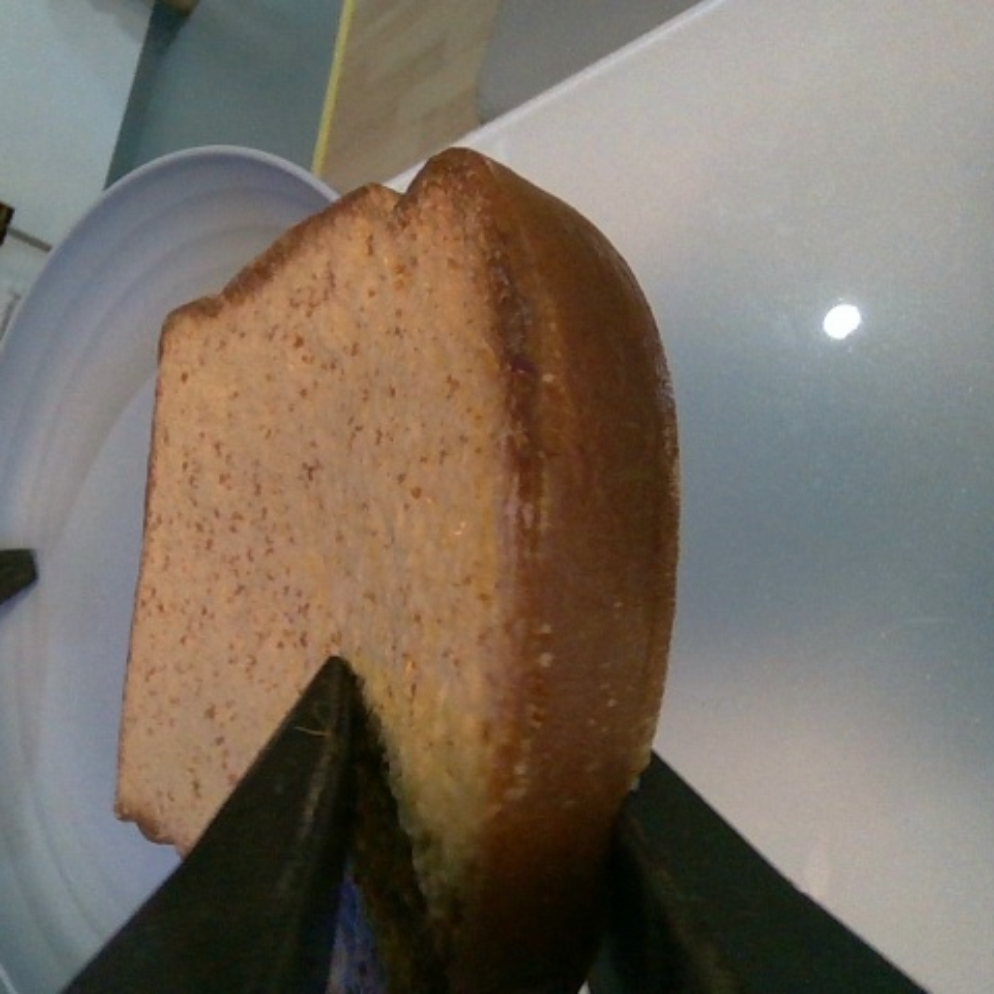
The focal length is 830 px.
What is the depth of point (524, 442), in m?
0.071
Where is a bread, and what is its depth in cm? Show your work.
Location: (379, 458)
Edge pixels: (372, 909), (452, 149)
Size in the image = sqrt((452 - 372)^2 + (909 - 149)^2) = 764 px
Real size ≈ 8.0 cm
Depth = focal length * real size / size in the image = 830 * 8.0 / 764 = 8.7 cm
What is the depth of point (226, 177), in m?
0.187
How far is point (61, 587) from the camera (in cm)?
24.7
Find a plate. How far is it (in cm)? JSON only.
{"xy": [59, 624], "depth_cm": 24.5}
